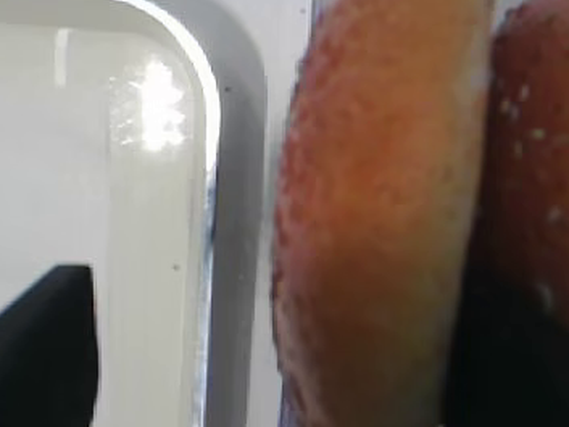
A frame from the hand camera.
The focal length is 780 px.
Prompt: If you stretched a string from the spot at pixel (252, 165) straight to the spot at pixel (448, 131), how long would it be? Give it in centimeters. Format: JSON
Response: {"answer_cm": 10.9}

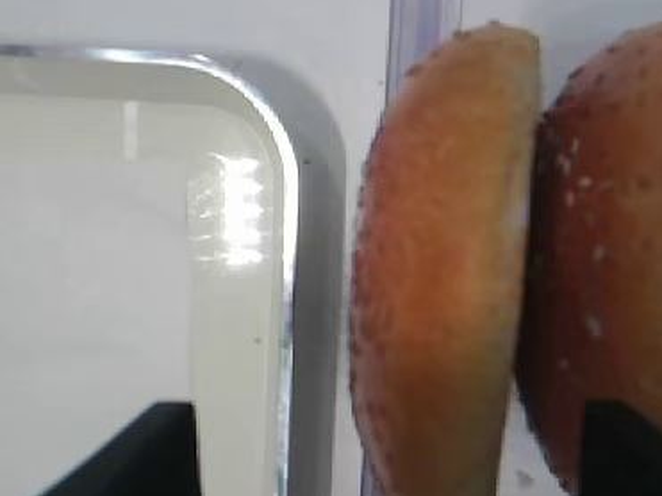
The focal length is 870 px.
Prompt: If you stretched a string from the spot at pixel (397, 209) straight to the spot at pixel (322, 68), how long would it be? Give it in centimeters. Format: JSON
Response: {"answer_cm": 10.3}

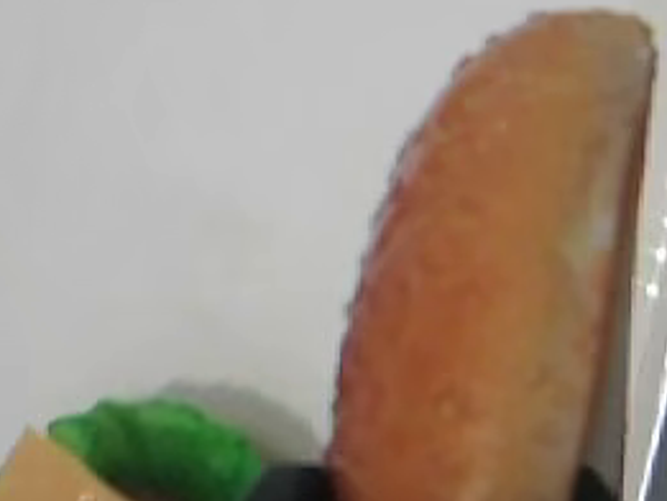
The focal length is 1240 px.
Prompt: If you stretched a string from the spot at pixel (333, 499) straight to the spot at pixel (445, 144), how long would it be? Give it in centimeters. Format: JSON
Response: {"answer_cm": 3.4}

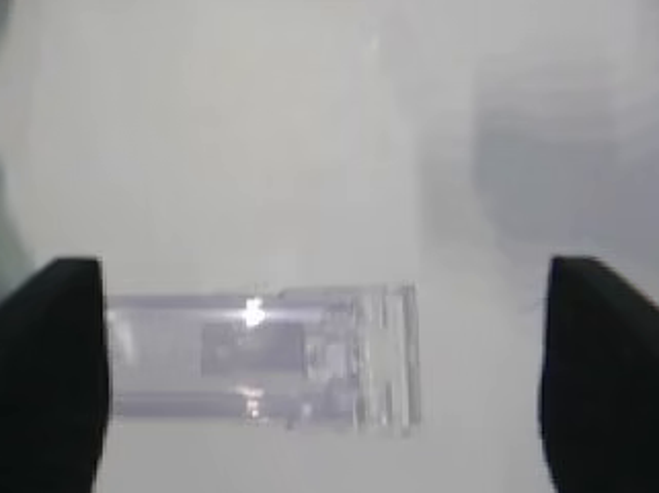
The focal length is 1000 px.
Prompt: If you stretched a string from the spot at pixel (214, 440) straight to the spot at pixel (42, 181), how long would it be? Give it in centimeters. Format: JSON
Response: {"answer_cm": 9.2}

